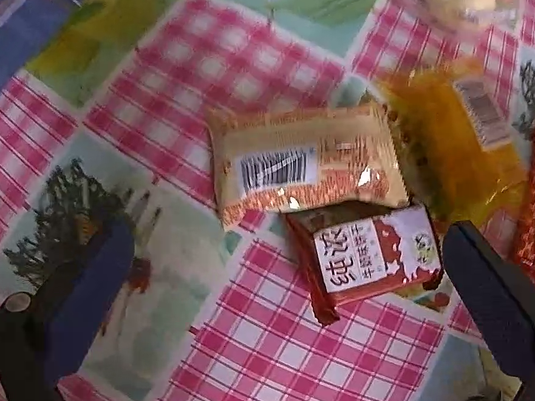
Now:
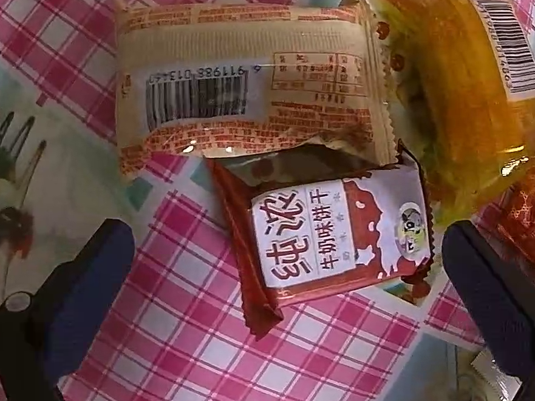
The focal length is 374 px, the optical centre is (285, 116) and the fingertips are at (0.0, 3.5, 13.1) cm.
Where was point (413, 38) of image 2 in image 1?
[415, 117]
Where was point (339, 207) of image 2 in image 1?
[371, 235]
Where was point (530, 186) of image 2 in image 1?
[530, 224]
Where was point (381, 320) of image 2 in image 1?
[413, 325]
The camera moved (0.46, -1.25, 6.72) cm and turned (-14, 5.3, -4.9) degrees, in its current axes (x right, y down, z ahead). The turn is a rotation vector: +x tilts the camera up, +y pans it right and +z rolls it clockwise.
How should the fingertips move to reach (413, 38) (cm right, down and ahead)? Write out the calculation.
Same point in image 1: (415, 117)
Lens distortion: small
With the camera's turn undone = (415, 117) rotated by (14, -5.3, 4.9) degrees = (383, 35)
Disparity in x = 383 - 413 = -30 px
Pixels from centre = 383 - 285 = 98 px
Depth = (focal length * move right - pixels from centre * move ahead) / disparity = (374 * 0.46 - 98 * 6.72) / (-30) = (172.04 - 658.56) / (-30) = -486.52 / (-30) = 16.2 cm
Right of the camera: about 5.9 cm
Down from the camera: about -3.6 cm
From the fingertips = (right, down, depth) - fingertips = (5.9, -3.6, 16.2) - (0.0, 3.5, 13.1) = (5.9, -7.1, 3.1) cm
Between the fingers? no
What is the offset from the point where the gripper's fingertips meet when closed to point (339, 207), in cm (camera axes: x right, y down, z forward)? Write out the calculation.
Same point in image 1: (371, 235)
Lens distortion: too large to triangulate
Depth: about 11.9 cm
Right of the camera = (x - centre x) * depth / focal length = (339 - 285) * 11.9 / 374 = 1.7 cm
Down from the camera = (y - centre y) * depth / focal length = (207 - 116) * 11.9 / 374 = 2.9 cm
From the fingertips = (right, down, depth) - fingertips = (1.7, 2.9, 11.9) - (0.0, 3.5, 13.1) = (1.7, -0.6, -1.2) cm
Between the fingers? yes
